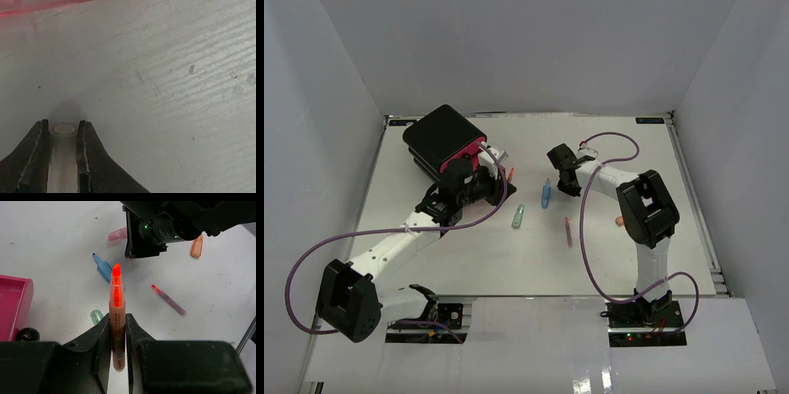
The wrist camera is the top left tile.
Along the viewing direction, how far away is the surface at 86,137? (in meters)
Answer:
roughly 0.12 meters
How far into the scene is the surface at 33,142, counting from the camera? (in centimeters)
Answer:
roughly 12 centimeters
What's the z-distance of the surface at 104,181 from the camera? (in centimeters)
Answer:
roughly 9 centimeters
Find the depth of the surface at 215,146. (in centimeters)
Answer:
roughly 15 centimeters
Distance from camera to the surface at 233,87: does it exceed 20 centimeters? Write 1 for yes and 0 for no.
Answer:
0
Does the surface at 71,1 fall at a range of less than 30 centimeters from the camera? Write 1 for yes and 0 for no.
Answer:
1
